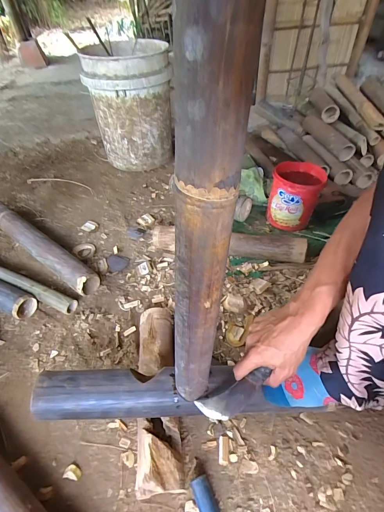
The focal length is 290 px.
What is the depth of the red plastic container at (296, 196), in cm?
87.4
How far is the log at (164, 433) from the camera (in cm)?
54.6
